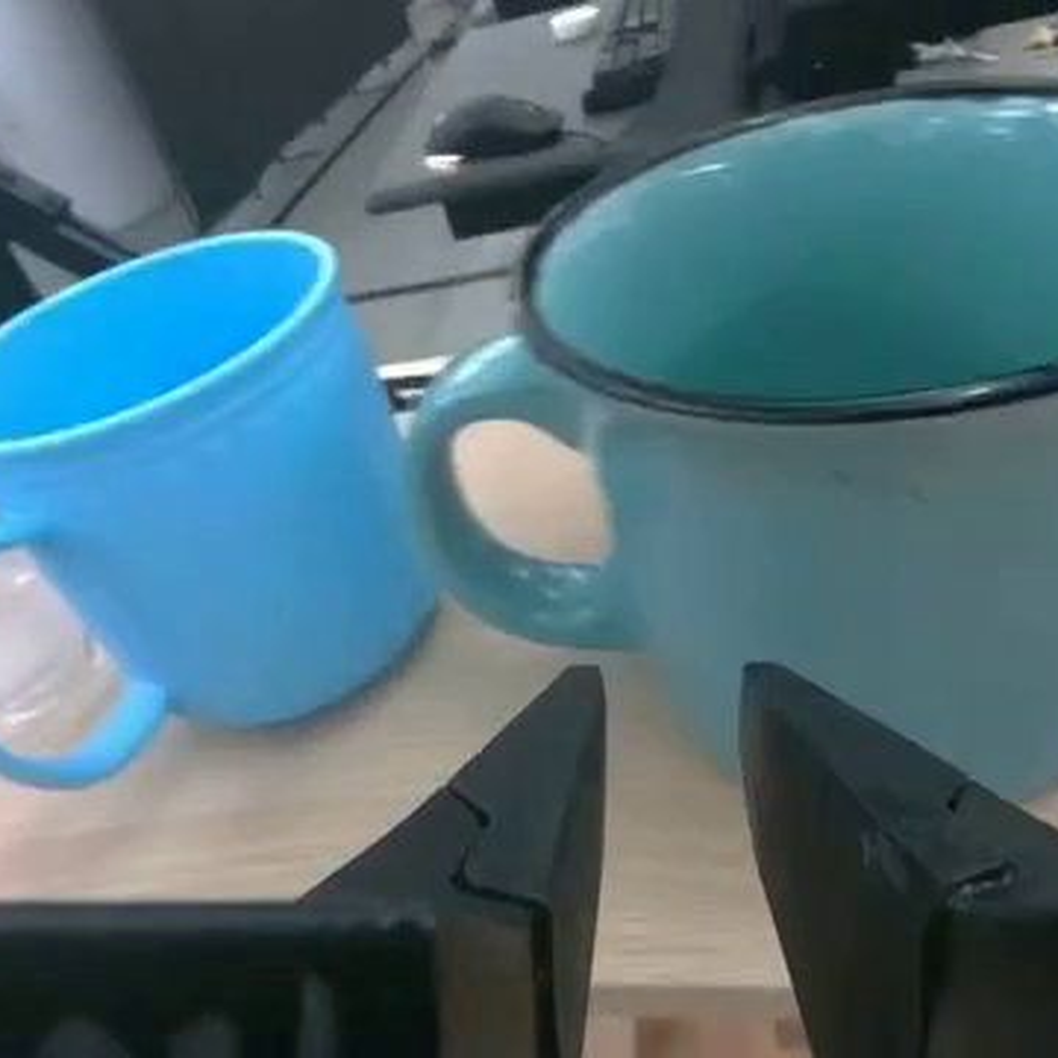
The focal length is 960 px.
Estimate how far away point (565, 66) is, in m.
0.919
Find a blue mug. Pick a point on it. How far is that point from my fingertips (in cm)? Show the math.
Where the fingertips would meet: pixel (672, 694), depth: about 10.9 cm
Blue mug: pixel (160, 421), depth: about 16.3 cm
Ahead = object depth - fingertip depth = 16.3 - 10.9 = 5.4 cm
Right of the fingertips: about -8.3 cm
Down from the fingertips: about -3.7 cm
Total distance = sqrt(ahead^2 + right^2 + down^2) = sqrt(5.4^2 + (-8.3)^2 + (-3.7)^2) = 10.6 cm
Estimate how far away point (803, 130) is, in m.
0.174
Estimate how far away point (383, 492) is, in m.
0.202
